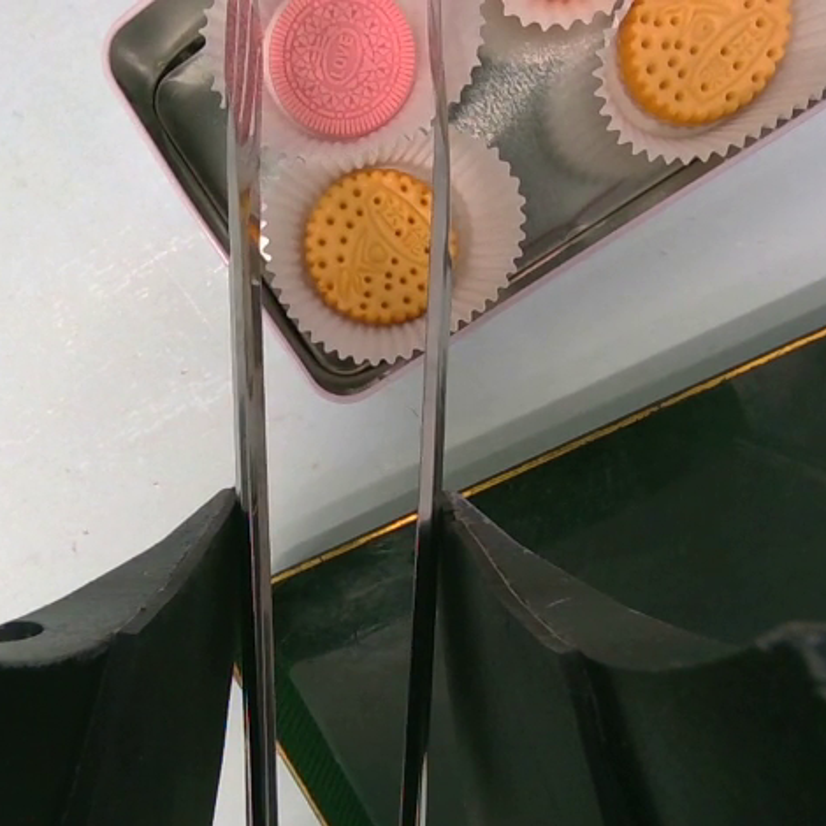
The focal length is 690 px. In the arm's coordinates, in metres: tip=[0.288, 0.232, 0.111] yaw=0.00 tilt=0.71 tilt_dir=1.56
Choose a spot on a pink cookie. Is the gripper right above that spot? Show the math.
Pink cookie: pixel (341, 53)
Going straight down, the gripper lands at: (340, 427)
Gap right in the picture ≈ 0.001 m
Gap up in the picture ≈ 0.117 m
Picture right, in the arm's axes = (cos(yaw), sin(yaw)) = (cos(0.00), sin(0.00)) = (1.000, 0.000)
Picture up, in the arm's axes = (-sin(yaw), cos(yaw)) = (0.000, 1.000)
Move = gap right × picture right + gap up × picture up = 0.001 × (1.000, 0.000) + 0.117 × (0.000, 1.000) = (0.001, 0.117) m
New position = tip + move = (0.288, 0.232) + (0.001, 0.117) = (0.289, 0.349) m
Length of the move = √(0.001² + 0.117²) = 0.117 m
Lined up (within 0.02 m)? 0.117 ≥ 0.02, so no
